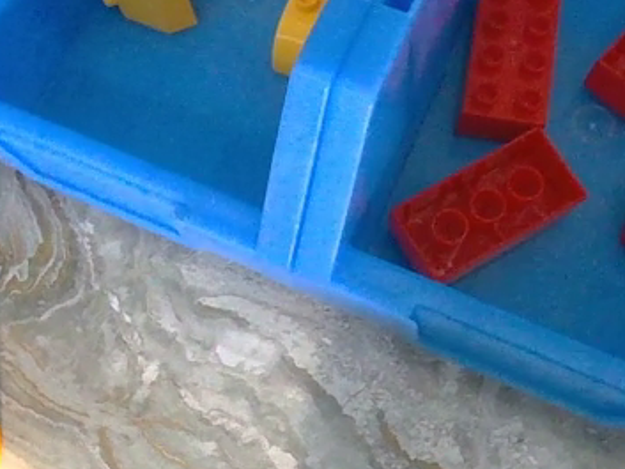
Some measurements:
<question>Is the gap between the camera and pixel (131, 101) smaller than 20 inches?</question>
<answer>Yes.</answer>
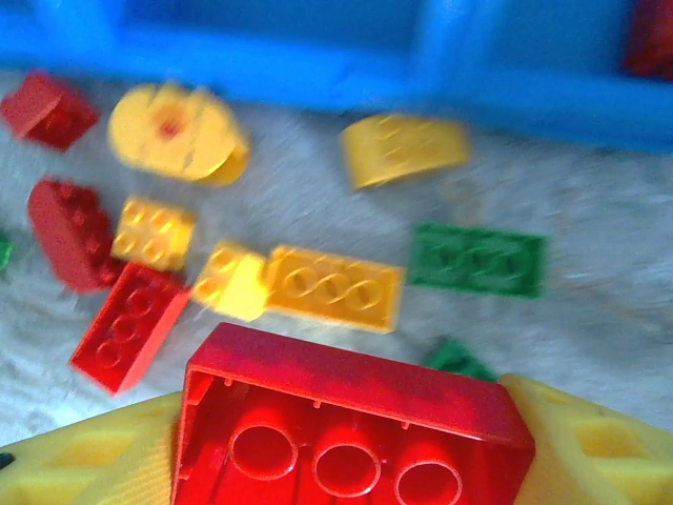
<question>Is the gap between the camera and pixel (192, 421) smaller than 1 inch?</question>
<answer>No.</answer>
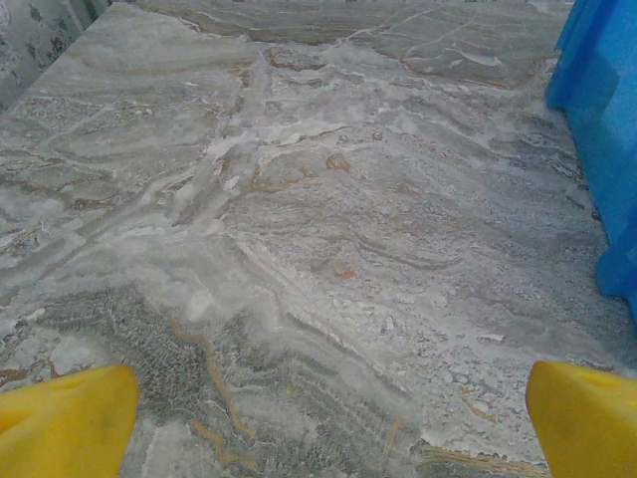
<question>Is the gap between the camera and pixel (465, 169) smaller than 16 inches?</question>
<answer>Yes.</answer>
